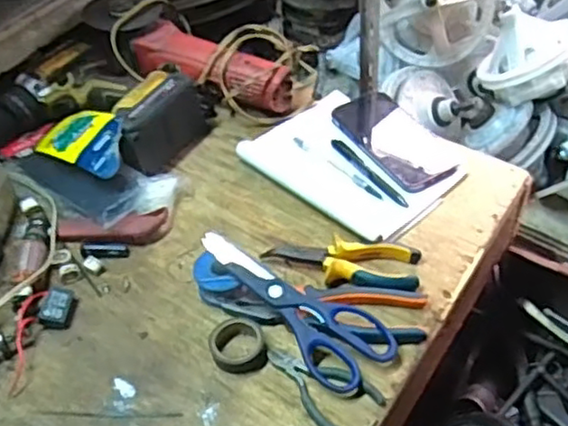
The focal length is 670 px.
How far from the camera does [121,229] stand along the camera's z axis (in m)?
0.708

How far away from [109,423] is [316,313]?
0.203 m

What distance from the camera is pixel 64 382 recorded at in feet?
2.052

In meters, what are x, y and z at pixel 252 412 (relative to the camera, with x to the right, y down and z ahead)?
(-0.027, 0.174, 0.589)

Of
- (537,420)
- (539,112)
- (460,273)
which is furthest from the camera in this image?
(539,112)

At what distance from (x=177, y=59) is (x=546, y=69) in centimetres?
47.5

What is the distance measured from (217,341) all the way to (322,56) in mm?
565

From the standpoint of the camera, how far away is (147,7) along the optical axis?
2.855 ft

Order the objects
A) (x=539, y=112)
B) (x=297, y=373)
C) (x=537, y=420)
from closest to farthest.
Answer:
(x=297, y=373)
(x=537, y=420)
(x=539, y=112)

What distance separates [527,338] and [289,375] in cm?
36.2

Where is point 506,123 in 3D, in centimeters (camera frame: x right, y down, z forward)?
(29.8, -12.1, 87.6)

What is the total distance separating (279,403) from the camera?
0.590 meters

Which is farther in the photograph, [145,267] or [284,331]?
[145,267]

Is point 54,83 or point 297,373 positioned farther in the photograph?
point 54,83

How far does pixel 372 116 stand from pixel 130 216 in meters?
0.360

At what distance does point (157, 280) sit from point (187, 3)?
1.896ft

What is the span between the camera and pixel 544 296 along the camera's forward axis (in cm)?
84.4

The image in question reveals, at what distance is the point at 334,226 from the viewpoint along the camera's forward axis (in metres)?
0.711

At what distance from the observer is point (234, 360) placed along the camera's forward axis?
0.608 meters

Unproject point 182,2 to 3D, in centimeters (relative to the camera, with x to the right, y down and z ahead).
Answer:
(-16.1, -33.9, 109.6)

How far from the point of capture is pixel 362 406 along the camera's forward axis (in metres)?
0.586

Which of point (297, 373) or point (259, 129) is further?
point (259, 129)

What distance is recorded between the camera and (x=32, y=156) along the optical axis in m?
0.801
